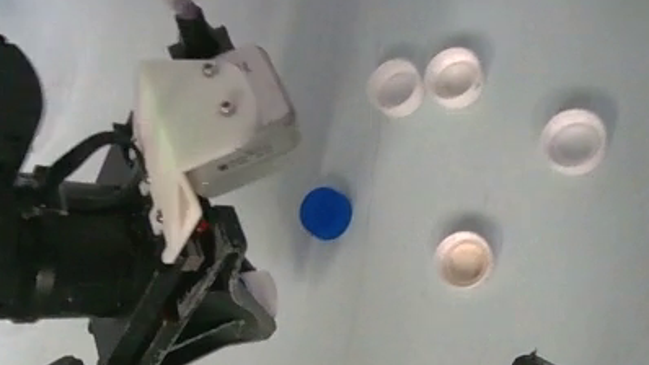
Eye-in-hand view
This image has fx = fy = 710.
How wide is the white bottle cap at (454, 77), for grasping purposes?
0.030 m.
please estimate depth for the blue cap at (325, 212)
0.409 m.
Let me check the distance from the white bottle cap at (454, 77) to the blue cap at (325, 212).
0.104 m.
